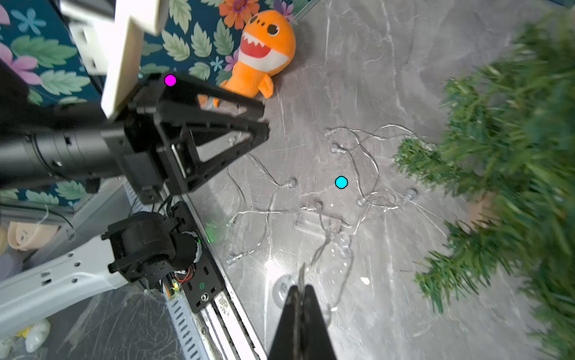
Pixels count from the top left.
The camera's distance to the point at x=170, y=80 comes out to 187 millimeters.
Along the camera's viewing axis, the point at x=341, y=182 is 410 millimeters out.
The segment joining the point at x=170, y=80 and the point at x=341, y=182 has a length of 305 millimeters.
